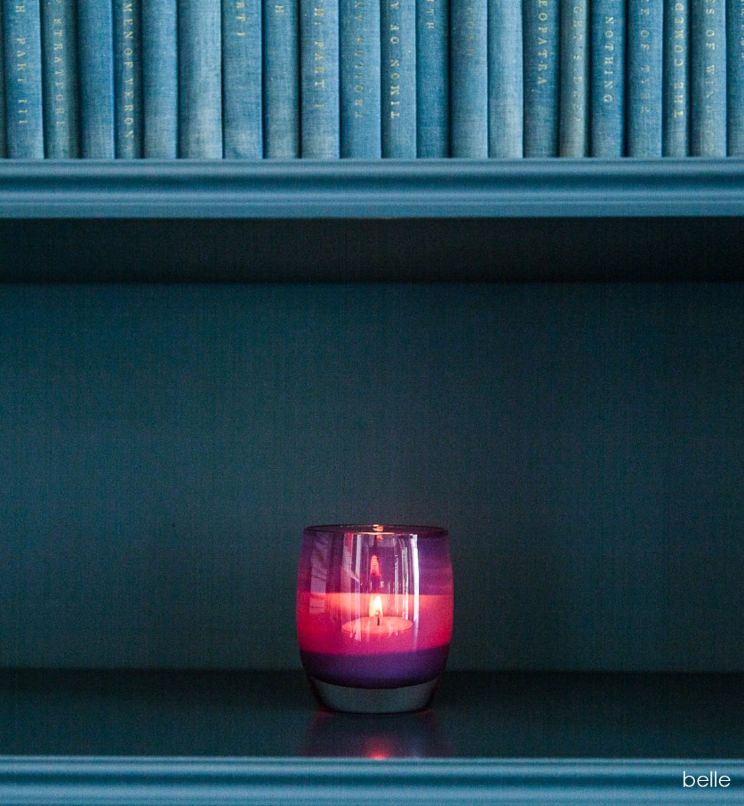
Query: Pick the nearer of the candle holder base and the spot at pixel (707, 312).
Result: The candle holder base
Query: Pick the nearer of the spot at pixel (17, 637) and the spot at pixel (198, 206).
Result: The spot at pixel (198, 206)
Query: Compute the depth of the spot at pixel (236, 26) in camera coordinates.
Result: 62.9 cm
